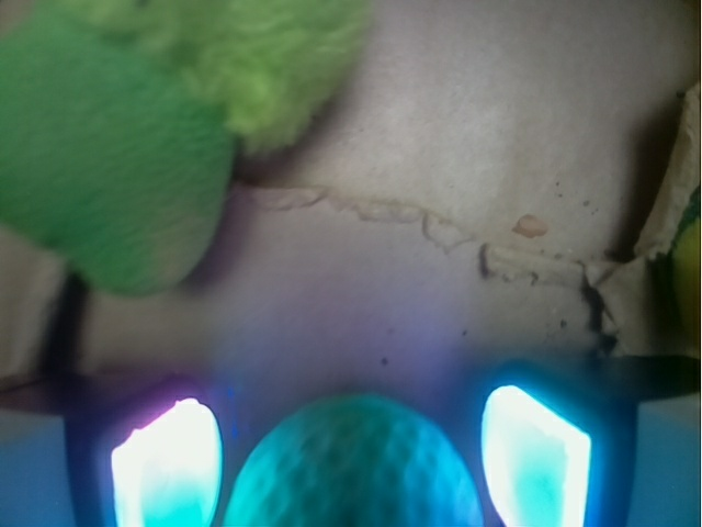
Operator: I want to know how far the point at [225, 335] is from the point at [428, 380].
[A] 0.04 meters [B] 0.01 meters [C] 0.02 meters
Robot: A
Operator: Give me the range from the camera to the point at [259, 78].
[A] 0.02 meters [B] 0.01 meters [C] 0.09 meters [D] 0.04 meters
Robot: D
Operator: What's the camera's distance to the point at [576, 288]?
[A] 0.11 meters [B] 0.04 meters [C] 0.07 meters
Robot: C
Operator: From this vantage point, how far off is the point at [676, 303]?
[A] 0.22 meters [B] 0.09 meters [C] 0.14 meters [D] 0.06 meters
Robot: D
